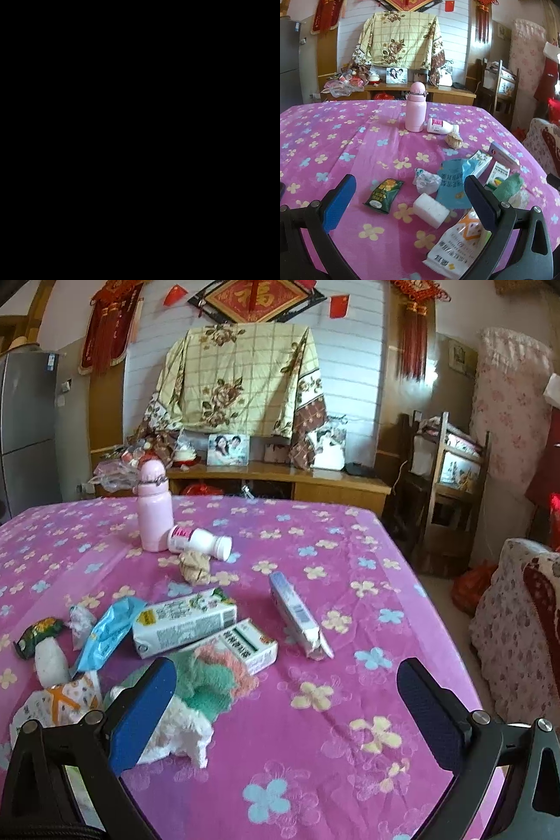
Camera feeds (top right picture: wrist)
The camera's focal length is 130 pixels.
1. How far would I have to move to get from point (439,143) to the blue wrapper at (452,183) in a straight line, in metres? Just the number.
0.187
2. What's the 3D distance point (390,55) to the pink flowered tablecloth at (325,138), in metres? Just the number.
1.338
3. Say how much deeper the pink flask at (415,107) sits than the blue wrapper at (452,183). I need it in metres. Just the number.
0.166
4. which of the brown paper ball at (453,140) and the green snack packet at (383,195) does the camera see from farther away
brown paper ball
